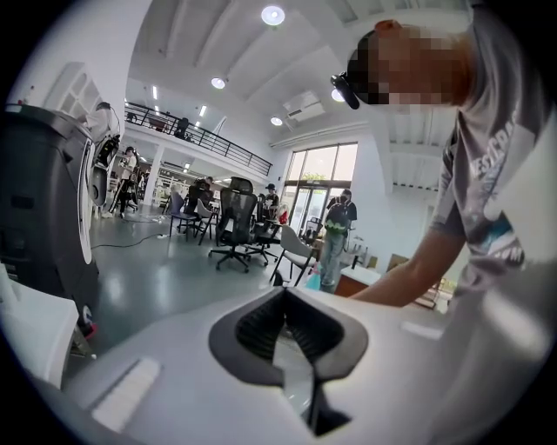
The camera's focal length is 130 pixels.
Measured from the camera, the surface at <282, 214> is 5.78 meters away.
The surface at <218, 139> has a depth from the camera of 5.34 meters.
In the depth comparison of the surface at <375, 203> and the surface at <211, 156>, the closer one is the surface at <375, 203>.
